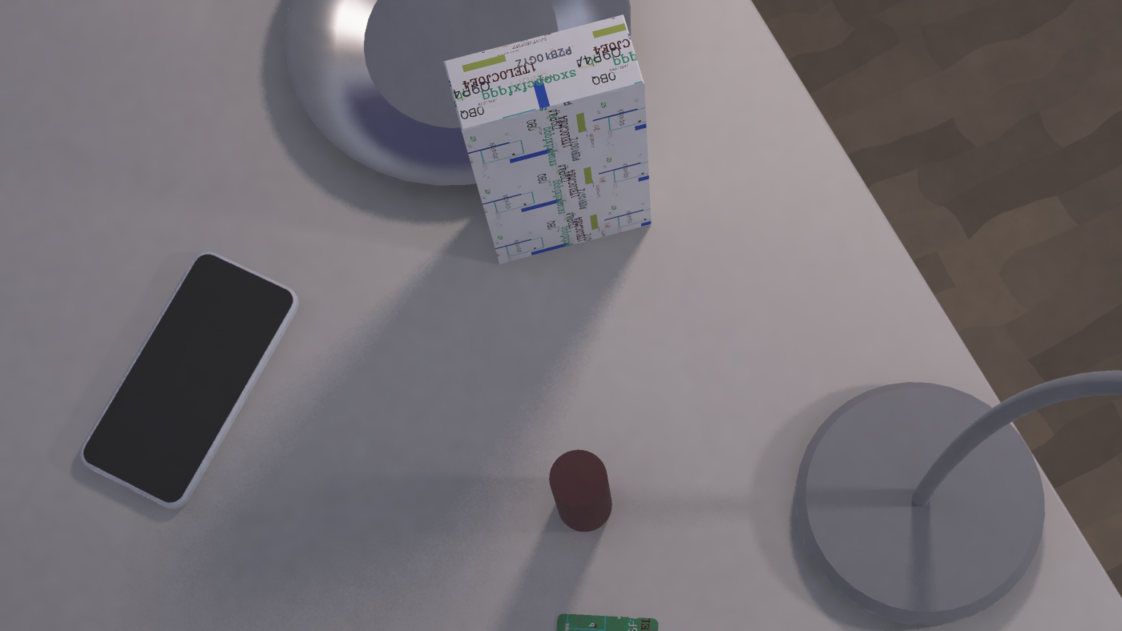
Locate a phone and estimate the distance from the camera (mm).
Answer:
(190, 379), 982 mm

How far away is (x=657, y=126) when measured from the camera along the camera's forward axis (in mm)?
1022

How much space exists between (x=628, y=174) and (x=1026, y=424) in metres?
0.918

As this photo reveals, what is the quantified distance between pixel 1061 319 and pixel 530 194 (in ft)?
3.232

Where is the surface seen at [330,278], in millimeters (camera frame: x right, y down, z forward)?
(-133, -21, 1005)

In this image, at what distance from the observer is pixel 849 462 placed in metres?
0.931

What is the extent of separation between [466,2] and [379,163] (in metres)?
0.122

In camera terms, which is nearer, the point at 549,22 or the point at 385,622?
the point at 385,622

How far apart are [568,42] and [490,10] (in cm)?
22.0

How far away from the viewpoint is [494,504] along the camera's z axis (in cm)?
95.5

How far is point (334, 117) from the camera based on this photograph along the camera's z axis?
40.11 inches

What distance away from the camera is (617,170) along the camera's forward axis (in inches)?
36.19

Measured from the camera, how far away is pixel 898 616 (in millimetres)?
907

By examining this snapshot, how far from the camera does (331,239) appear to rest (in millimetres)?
1013

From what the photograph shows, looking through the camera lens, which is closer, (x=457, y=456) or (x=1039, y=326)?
(x=457, y=456)

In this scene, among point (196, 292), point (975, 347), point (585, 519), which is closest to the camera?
point (585, 519)

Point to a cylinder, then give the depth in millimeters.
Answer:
(581,490), 891 millimeters

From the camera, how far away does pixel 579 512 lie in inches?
35.51

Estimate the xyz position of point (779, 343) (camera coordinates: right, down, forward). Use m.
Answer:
(0.122, 0.016, 0.974)
